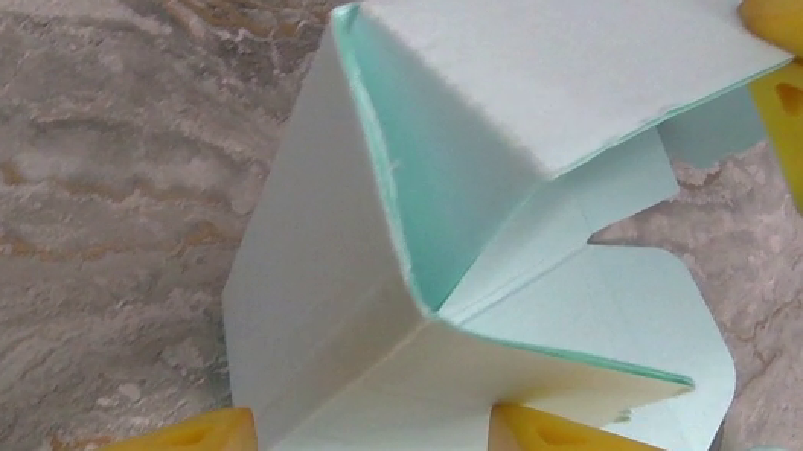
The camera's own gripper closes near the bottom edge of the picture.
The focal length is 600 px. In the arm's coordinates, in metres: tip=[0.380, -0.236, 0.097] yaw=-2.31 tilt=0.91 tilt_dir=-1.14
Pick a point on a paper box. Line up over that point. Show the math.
Paper box: pixel (371, 308)
Going straight down, the gripper lands at: (341, 442)
Error right in the image ≈ -0.010 m (measured in the arm's xy plane; from this camera angle, the point appears right of the landing spot)
Error up in the image ≈ 0.017 m
Image right, in the arm's axes = (cos(yaw), sin(yaw)) = (cos(-2.31), sin(-2.31)) = (-0.674, -0.739)
Image up, in the arm's axes = (-sin(yaw), cos(yaw)) = (0.739, -0.674)
Move = error right × image right + error up × image up = -0.010 × (-0.674, -0.739) + 0.017 × (0.739, -0.674) = (0.019, -0.004) m
New position = tip + move = (0.380, -0.236) + (0.019, -0.004) = (0.399, -0.240) m
Distance to move = √(0.019² + (-0.004)²) = 0.019 m
Lined up before the move (within 0.02 m)? 0.019 < 0.02, so yes
